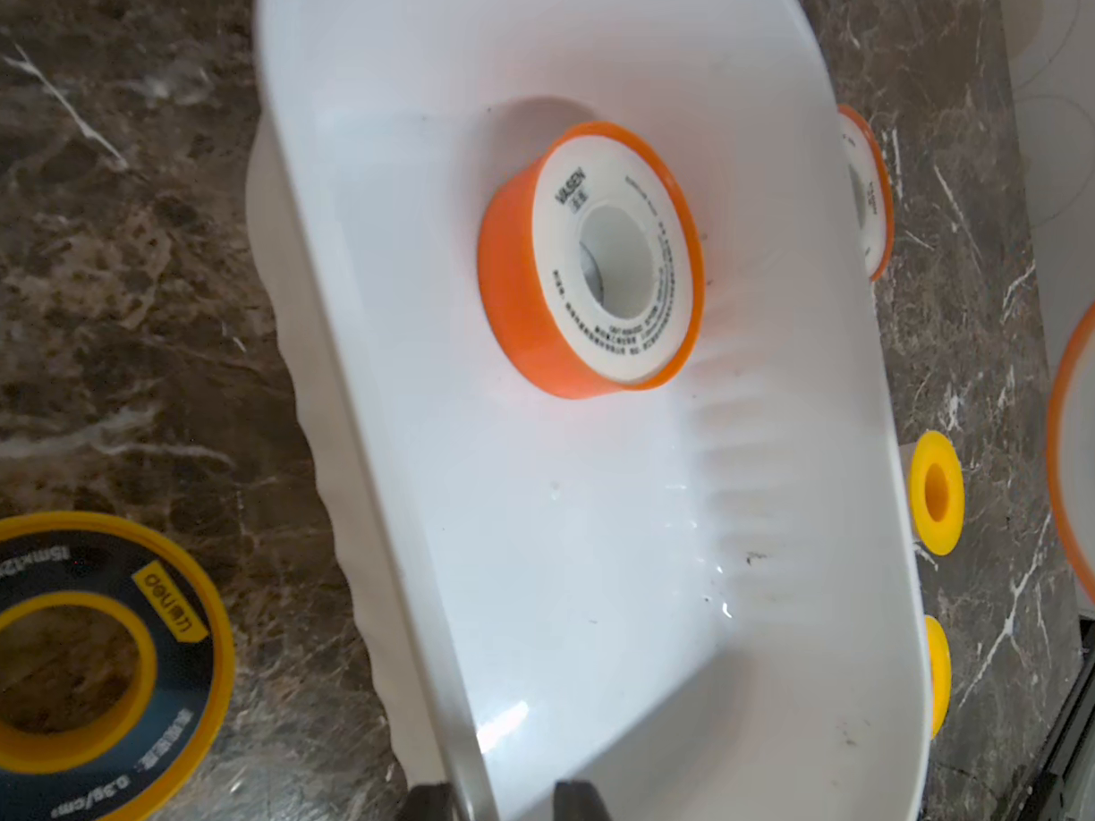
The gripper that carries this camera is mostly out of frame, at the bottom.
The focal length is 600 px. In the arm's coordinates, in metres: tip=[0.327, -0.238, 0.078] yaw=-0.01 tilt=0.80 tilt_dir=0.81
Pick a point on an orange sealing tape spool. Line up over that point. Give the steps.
Orange sealing tape spool: at (588, 241)
Going straight down, the gripper lands at: (501, 810)
Gap right in the image ≈ 0.064 m
Gap up in the image ≈ 0.120 m
Image right, in the arm's axes = (cos(yaw), sin(yaw)) = (cos(-0.01), sin(-0.01)) = (1.000, -0.010)
Image up, in the arm's axes = (-sin(yaw), cos(yaw)) = (0.010, 1.000)
Move = gap right × image right + gap up × image up = 0.064 × (1.000, -0.010) + 0.120 × (0.010, 1.000) = (0.065, 0.119) m
Target = tip + move = (0.327, -0.238) + (0.065, 0.119) = (0.392, -0.119) m
Distance to move = √(0.065² + 0.119²) = 0.136 m
Lined up before moving (within 0.02 m)? 0.136 ≥ 0.02, so no
